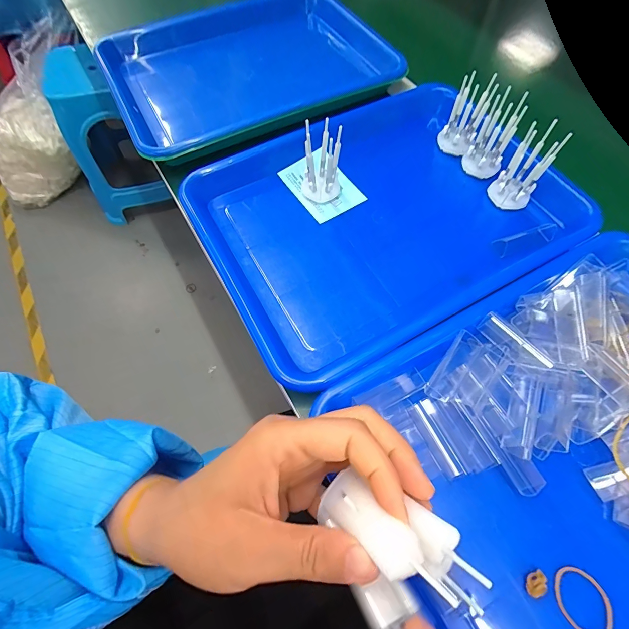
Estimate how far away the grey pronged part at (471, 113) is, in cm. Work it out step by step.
Edges: (495, 73), (456, 156)
Real size ≈ 9.4 cm
Size in pixels = √((495 - 456)² + (156 - 73)²) = 92 px
Focal length ≈ 340 px
Depth = focal length · real size / size in pixels = 340 · 9.4 / 92 = 34.7 cm
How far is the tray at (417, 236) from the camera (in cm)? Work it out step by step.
Edges: (262, 359), (573, 182)
Real size ≈ 34.5 cm
Size in pixels = √((573 - 262)² + (359 - 182)²) = 358 px
Depth = focal length · real size / size in pixels = 340 · 34.5 / 358 = 32.8 cm
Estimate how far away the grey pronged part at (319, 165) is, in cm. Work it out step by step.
Edges: (325, 118), (323, 203)
Real size ≈ 8.1 cm
Size in pixels = √((325 - 323)² + (203 - 118)²) = 85 px
Depth = focal length · real size / size in pixels = 340 · 8.1 / 85 = 32.4 cm
